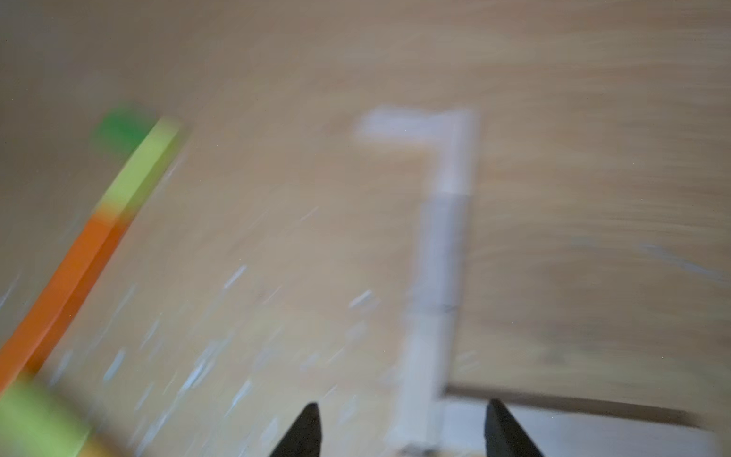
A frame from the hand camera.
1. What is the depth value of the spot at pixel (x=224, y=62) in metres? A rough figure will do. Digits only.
0.41
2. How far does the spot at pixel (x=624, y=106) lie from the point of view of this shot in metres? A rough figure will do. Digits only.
0.30
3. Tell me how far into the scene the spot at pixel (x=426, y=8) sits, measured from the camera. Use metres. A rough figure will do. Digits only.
0.39
